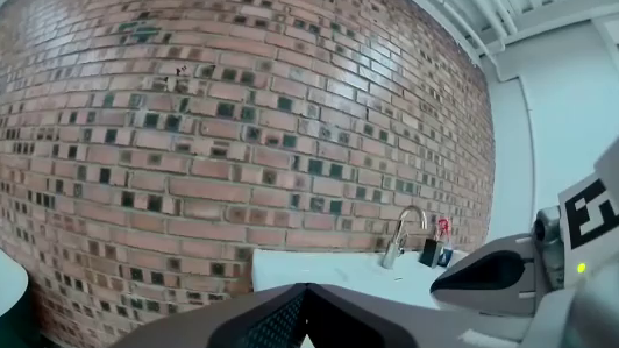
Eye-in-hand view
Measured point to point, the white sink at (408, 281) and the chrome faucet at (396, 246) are 139 millimeters apart.
